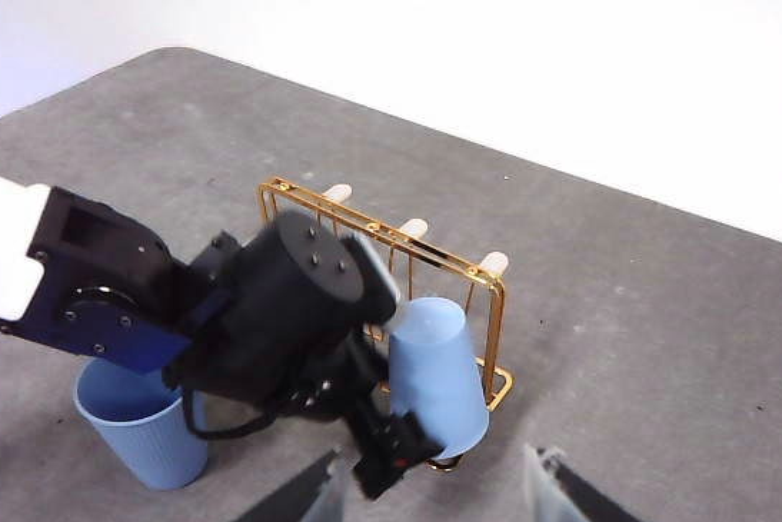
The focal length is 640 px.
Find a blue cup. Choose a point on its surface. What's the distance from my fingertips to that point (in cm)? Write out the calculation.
Where the fingertips would meet: pixel (446, 465), depth ≈ 13.4 cm
Blue cup: pixel (433, 378), depth ≈ 42.2 cm
Ahead = object depth − fingertip depth = 42.2 − 13.4 = 28.8 cm
Right of the fingertips ≈ -0.9 cm
Down from the fingertips ≈ -0.2 cm
Distance = √(ahead² + right² + down²) = √(28.8² + (-0.9)² + (-0.2)²) = 28.8 cm
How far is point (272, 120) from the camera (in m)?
0.90
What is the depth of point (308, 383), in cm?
36.0
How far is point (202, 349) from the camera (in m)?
0.33
